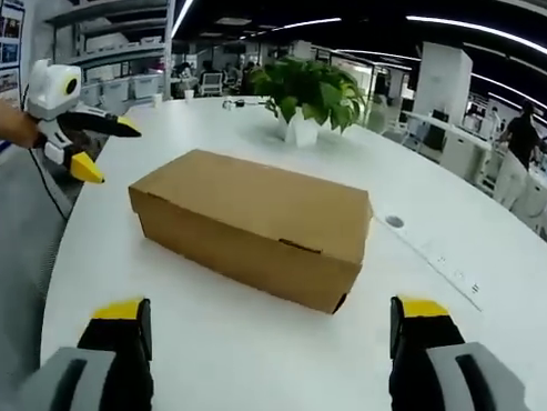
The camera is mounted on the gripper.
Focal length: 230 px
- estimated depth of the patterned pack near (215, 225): not in the image
- line length point (422, 132) to point (115, 54): 5025 mm
- box pixel: (252, 224)
